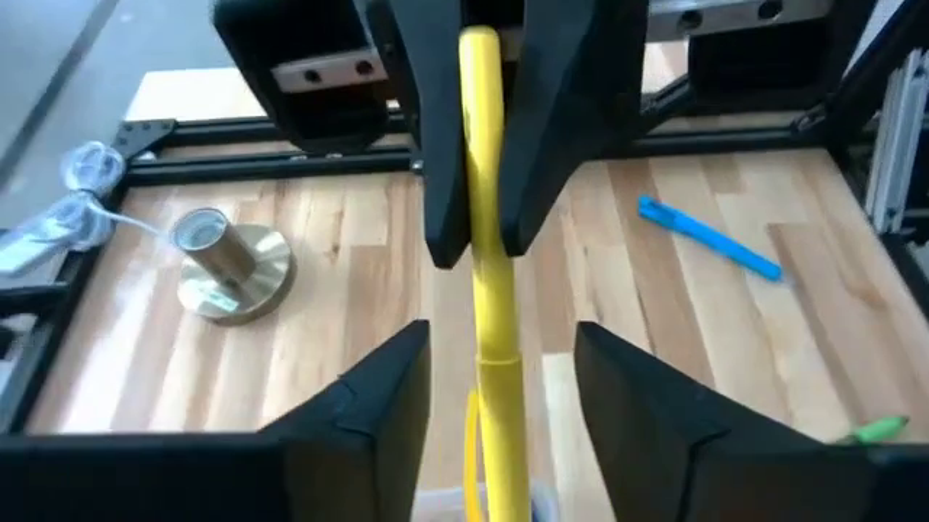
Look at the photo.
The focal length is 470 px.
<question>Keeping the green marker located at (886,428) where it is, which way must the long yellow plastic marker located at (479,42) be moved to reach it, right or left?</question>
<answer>Right</answer>
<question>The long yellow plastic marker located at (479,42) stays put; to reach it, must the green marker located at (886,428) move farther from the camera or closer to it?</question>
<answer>Closer</answer>
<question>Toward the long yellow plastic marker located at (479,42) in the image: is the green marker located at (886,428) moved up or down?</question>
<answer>Up</answer>
